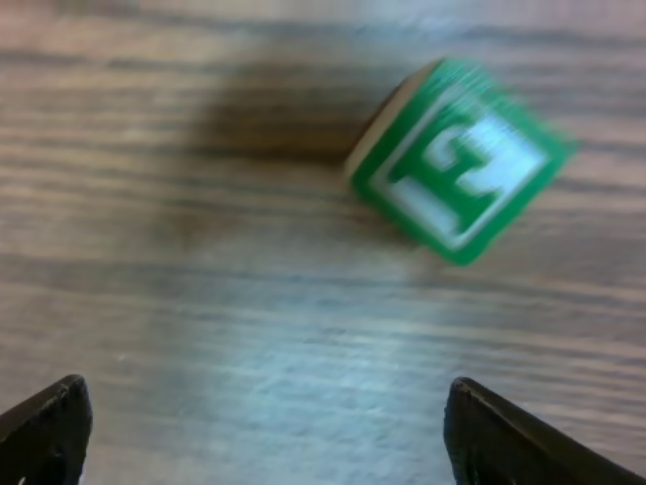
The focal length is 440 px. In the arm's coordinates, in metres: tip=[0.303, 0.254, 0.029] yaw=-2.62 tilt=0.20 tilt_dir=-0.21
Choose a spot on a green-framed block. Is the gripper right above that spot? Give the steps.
Green-framed block: pixel (458, 160)
Where the gripper would land: (283, 322)
Gap right in the picture ~ 0.035 m
Gap up in the picture ~ 0.053 m
Picture right, in the arm's axes = (cos(yaw), sin(yaw)) = (cos(-2.62), sin(-2.62)) = (-0.867, -0.498)
Picture up, in the arm's axes = (-sin(yaw), cos(yaw)) = (0.498, -0.867)
Move = gap right * picture right + gap up * picture up = 0.035 * (-0.867, -0.498) + 0.053 * (0.498, -0.867) = (-0.004, -0.063) m
Target = tip + move = (0.303, 0.254) + (-0.004, -0.063) = (0.299, 0.191) m
Distance to move = sqrt((-0.004)**2 + (-0.063)**2) = 0.063 m
Lined up (within 0.02 m)? 0.063 >= 0.02, so no
